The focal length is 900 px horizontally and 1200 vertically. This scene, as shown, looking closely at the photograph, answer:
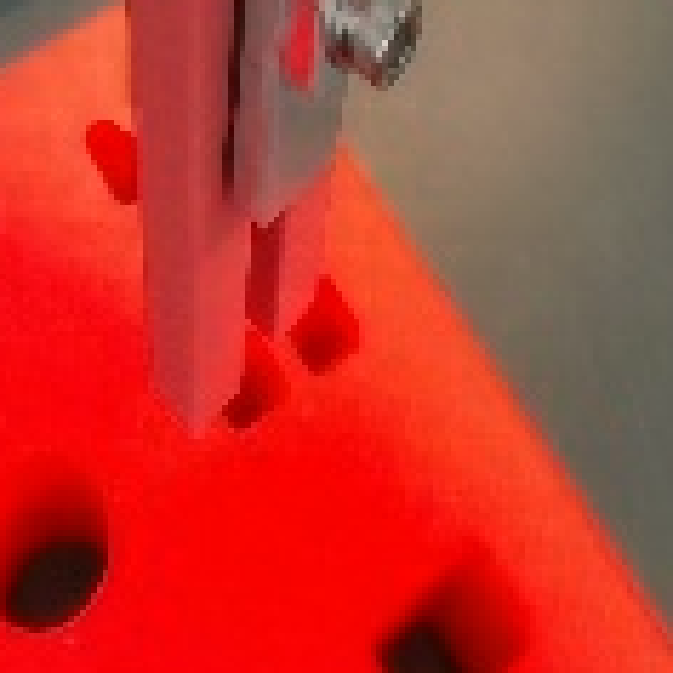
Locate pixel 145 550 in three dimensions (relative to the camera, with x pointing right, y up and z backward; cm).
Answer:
(-4.8, -4.0, -22.0)

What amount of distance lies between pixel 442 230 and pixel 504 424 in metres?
0.095

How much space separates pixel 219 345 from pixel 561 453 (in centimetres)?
16.7

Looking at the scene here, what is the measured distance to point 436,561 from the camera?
9.14 inches

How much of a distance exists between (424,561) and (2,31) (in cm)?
23.2

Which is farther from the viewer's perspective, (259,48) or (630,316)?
(630,316)

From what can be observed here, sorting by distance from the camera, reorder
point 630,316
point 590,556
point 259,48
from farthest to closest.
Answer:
point 630,316 → point 590,556 → point 259,48

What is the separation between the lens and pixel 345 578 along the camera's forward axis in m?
0.226

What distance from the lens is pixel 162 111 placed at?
0.133 metres

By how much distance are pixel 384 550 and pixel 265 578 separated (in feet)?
0.101

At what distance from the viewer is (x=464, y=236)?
1.092 ft

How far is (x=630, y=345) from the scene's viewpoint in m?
0.325

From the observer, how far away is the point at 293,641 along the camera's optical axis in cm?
21.8

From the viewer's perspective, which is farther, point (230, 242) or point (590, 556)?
point (590, 556)

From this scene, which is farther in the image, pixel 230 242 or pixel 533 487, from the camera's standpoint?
pixel 533 487

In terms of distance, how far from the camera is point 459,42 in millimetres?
370

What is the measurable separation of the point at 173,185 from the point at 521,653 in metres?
0.136

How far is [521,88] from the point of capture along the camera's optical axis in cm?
36.4

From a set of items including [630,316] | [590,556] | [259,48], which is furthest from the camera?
[630,316]

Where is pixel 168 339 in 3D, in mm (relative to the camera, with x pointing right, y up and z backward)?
(-32, 0, -168)

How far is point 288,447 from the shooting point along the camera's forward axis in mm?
237

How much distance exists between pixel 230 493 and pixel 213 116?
11.2 cm

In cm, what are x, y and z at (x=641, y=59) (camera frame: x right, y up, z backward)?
(11.9, 8.3, -37.8)
